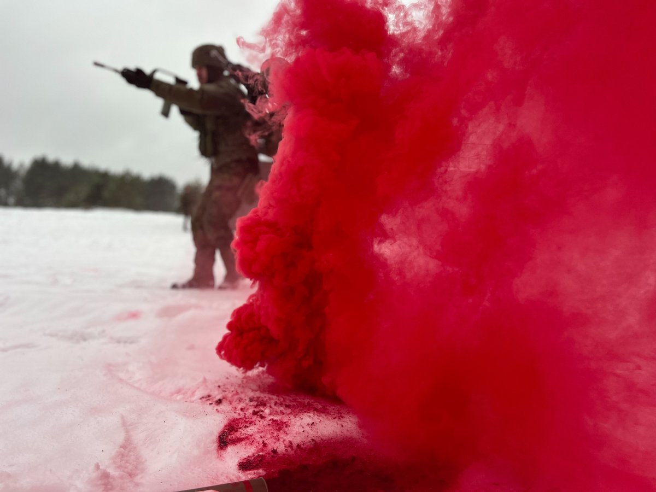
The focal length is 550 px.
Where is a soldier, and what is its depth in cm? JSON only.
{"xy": [222, 154], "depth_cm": 404.2}
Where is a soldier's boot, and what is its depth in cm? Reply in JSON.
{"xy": [229, 269], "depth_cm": 417.2}
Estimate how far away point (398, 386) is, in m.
1.920
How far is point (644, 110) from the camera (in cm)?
177.4
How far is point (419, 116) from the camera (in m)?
1.948
